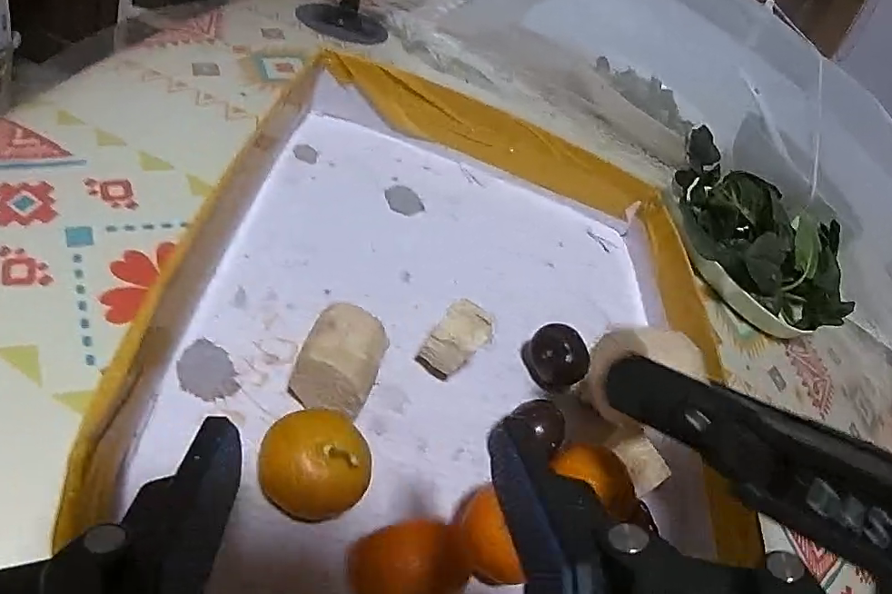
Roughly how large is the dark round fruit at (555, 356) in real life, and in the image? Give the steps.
True size ~ 2.8 cm
Opposite edges: (537, 329), (574, 384)
Size in pixels = sqrt((574 - 537)**2 + (384 - 329)**2) = 66 px
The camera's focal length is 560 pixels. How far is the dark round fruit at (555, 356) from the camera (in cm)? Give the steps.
Depth = focal length * true size / size in pixels = 560 * 2.8 / 66 = 23.8 cm
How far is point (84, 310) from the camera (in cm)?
19.0
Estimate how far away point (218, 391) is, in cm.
18.4
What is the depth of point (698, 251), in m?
0.34
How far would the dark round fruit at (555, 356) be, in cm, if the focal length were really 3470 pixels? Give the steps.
Depth = focal length * true size / size in pixels = 3470 * 2.8 / 66 = 147.2 cm
